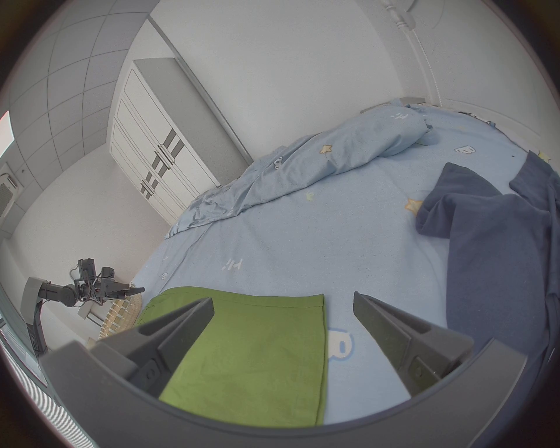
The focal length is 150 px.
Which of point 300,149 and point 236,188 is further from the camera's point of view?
point 236,188

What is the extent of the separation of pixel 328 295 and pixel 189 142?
1.38 m

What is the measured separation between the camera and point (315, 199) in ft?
1.06

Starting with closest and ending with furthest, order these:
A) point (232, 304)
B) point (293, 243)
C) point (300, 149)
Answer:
1. point (232, 304)
2. point (293, 243)
3. point (300, 149)

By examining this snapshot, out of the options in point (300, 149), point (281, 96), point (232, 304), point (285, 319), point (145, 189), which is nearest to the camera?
point (285, 319)

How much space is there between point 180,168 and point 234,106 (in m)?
0.78

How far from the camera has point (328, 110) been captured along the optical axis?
1016 mm

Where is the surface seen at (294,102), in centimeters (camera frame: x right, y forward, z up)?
(12.8, 104.9, 101.8)

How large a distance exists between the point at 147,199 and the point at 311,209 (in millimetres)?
2598

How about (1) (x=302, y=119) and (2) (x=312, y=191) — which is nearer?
(2) (x=312, y=191)

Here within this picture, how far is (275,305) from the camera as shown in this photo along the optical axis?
0.17m

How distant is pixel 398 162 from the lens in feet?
0.82

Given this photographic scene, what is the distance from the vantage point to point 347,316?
127mm

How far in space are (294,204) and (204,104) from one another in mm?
1608

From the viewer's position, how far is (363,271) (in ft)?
0.50

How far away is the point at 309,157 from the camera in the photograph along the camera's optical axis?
0.39 metres

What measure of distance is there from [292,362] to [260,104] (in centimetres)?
158.2

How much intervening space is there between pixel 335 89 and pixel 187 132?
4.036ft

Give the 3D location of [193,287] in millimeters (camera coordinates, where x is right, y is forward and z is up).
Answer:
(-184, 283, -135)

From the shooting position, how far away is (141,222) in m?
1.88

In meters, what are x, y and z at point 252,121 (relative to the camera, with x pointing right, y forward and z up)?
(-0.250, 1.253, 0.979)

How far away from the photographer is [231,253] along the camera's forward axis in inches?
13.32

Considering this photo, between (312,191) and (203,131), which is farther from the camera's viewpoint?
(203,131)
